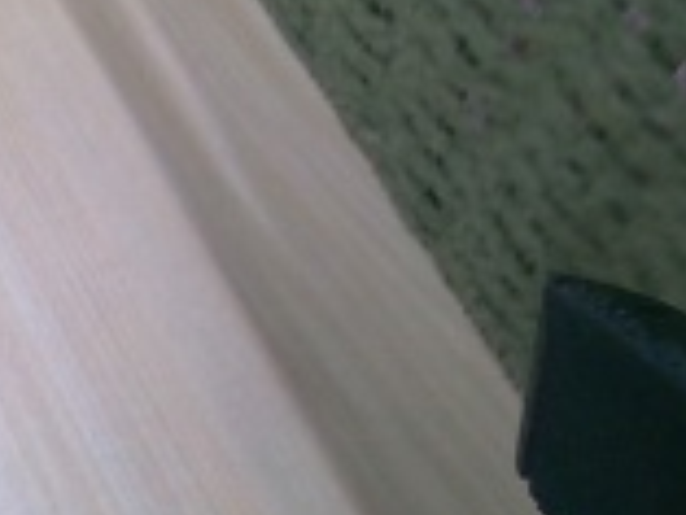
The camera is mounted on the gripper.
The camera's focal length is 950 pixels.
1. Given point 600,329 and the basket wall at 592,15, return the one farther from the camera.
the basket wall at 592,15
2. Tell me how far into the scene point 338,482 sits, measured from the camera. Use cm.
roughly 20.4 cm
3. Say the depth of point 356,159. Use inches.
roughly 9.1 in
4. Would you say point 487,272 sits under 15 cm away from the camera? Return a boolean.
false
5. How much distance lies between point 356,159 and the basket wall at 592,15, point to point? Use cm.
roughly 10.6 cm
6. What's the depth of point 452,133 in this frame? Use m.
roughly 0.180 m
